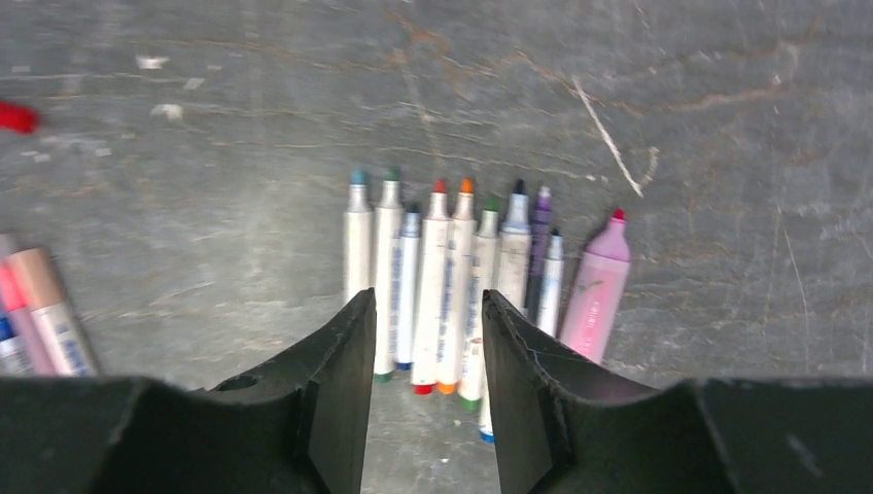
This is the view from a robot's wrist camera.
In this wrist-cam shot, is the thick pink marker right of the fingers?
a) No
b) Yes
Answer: b) Yes
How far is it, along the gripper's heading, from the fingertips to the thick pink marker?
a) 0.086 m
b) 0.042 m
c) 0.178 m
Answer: b) 0.042 m
